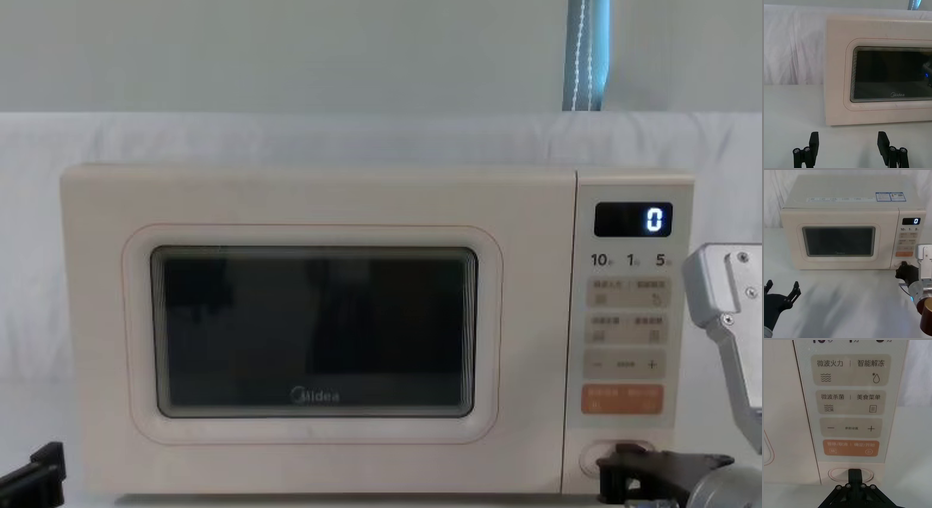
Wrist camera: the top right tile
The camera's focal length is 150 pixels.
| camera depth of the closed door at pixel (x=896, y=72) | 33.5 centimetres |
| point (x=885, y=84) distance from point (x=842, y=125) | 14.4 centimetres |
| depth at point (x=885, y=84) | 34.1 centimetres |
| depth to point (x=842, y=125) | 37.6 centimetres |
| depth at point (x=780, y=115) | 40.3 centimetres |
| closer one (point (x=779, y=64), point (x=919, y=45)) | point (x=919, y=45) |
